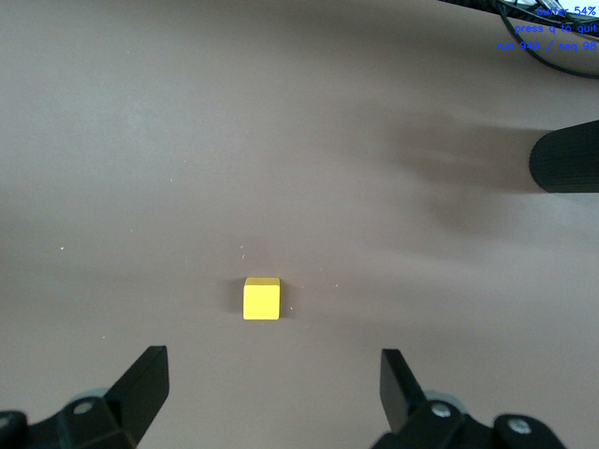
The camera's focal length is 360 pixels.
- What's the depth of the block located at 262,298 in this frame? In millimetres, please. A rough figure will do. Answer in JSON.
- {"result_mm": 496}
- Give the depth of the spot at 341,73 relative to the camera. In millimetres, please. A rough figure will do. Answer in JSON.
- {"result_mm": 524}
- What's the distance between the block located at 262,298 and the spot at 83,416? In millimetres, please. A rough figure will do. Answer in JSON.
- {"result_mm": 398}
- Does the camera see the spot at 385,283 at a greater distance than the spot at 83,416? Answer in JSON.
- {"result": true}
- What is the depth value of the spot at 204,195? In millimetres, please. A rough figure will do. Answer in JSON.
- {"result_mm": 533}
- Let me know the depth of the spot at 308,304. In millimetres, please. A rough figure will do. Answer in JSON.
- {"result_mm": 555}
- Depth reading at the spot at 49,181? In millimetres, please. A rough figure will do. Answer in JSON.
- {"result_mm": 522}
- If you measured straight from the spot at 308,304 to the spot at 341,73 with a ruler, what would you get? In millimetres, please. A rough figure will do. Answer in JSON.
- {"result_mm": 347}
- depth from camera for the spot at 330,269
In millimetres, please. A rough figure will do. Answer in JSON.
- {"result_mm": 551}
